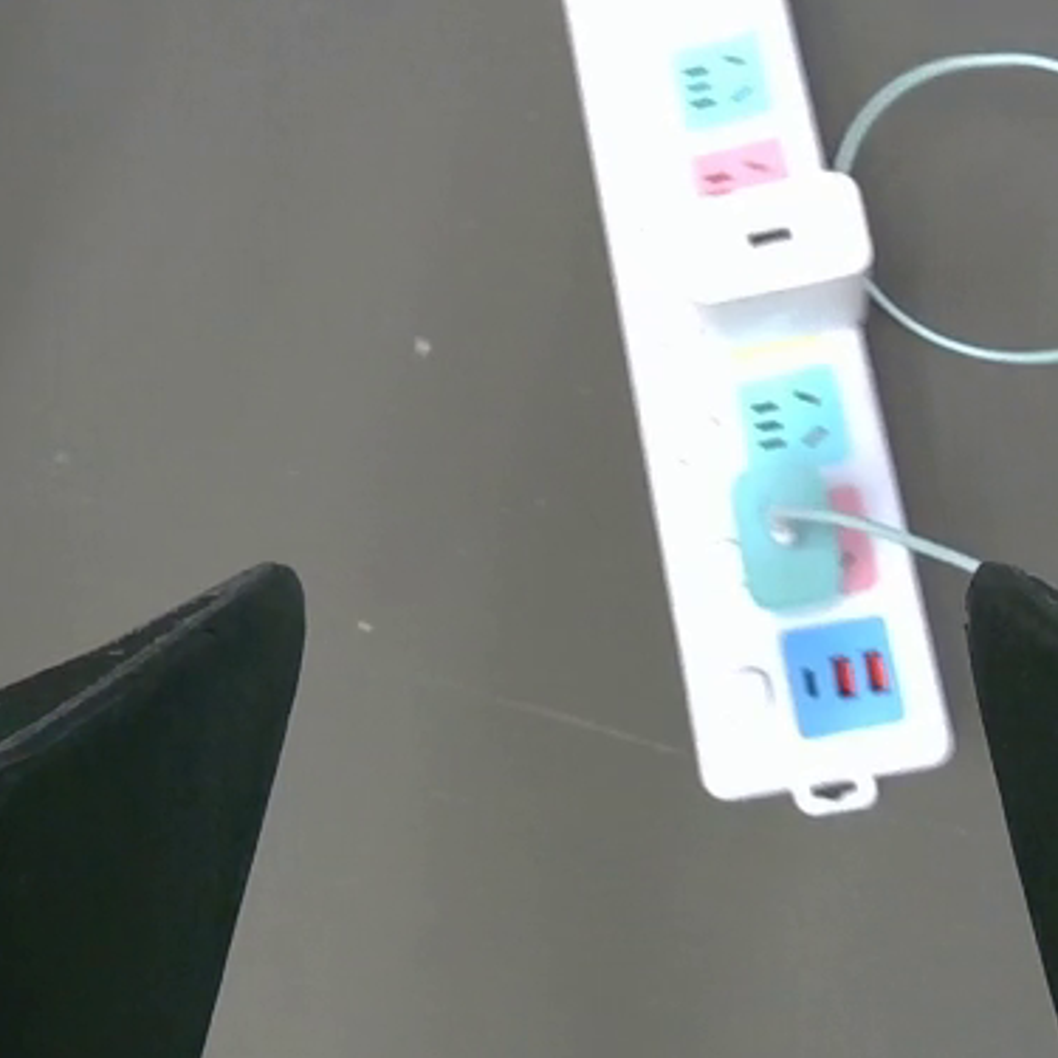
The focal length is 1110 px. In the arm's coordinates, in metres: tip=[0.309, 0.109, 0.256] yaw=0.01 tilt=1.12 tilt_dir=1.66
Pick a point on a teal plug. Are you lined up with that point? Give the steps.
Teal plug: pixel (791, 560)
Going straight down, the gripper lands at: (750, 656)
Error right in the picture ≈ 0.015 m
Error up in the picture ≈ 0.024 m
Picture right, in the arm's axes = (cos(yaw), sin(yaw)) = (cos(0.01), sin(0.01)) = (1.000, 0.010)
Picture up, in the arm's axes = (-sin(yaw), cos(yaw)) = (-0.010, 1.000)
Move = error right × picture right + error up × picture up = 0.015 × (1.000, 0.010) + 0.024 × (-0.010, 1.000) = (0.015, 0.024) m
Goal = tip + move = (0.309, 0.109) + (0.015, 0.024) = (0.324, 0.133) m
Length of the move = √(0.015² + 0.024²) = 0.028 m
Lined up (within 0.02 m)? 0.028 ≥ 0.02, so no
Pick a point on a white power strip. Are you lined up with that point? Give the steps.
White power strip: pixel (734, 235)
Going straight down, the gripper lands at: (750, 656)
Error right in the picture ≈ 0.002 m
Error up in the picture ≈ 0.117 m
Picture right, in the arm's axes = (cos(yaw), sin(yaw)) = (cos(0.01), sin(0.01)) = (1.000, 0.010)
Picture up, in the arm's axes = (-sin(yaw), cos(yaw)) = (-0.010, 1.000)
Move = error right × picture right + error up × picture up = 0.002 × (1.000, 0.010) + 0.117 × (-0.010, 1.000) = (0.001, 0.117) m
Goal = tip + move = (0.309, 0.109) + (0.001, 0.117) = (0.310, 0.226) m
Length of the move = √(0.001² + 0.117²) = 0.117 m
Lined up (within 0.02 m)? 0.117 ≥ 0.02, so no
